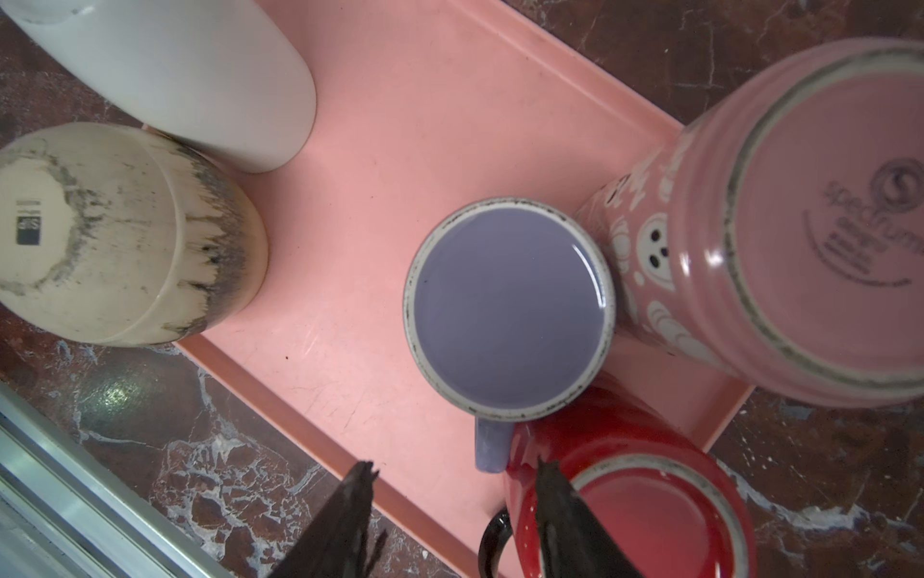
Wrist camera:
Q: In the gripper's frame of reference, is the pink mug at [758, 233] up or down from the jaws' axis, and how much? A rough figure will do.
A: 6 cm up
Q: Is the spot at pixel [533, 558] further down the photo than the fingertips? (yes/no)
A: yes
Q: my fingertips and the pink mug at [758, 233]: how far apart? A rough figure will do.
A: 10 cm
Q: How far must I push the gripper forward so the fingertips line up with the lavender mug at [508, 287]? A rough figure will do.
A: 4 cm
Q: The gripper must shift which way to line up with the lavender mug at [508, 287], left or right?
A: right
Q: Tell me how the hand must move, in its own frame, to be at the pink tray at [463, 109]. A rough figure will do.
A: 1 cm right, 9 cm up and 16 cm forward
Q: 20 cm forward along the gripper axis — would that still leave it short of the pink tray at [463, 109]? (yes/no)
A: no
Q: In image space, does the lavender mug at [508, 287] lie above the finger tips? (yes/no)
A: yes
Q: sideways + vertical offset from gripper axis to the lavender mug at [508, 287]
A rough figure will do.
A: 2 cm right and 4 cm up
